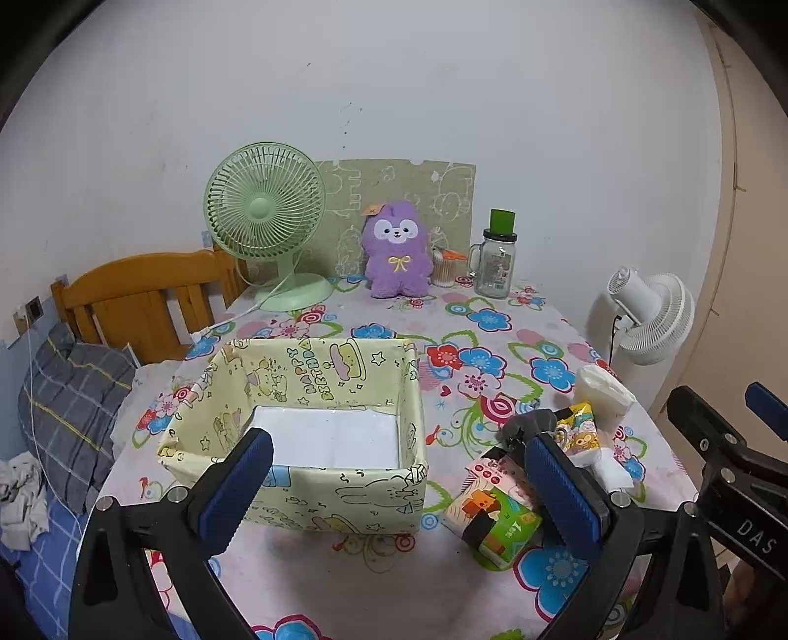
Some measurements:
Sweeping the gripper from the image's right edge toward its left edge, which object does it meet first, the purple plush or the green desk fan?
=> The purple plush
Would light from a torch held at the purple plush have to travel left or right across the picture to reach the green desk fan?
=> Left
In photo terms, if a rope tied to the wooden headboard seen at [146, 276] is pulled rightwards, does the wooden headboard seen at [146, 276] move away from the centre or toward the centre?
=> Toward the centre
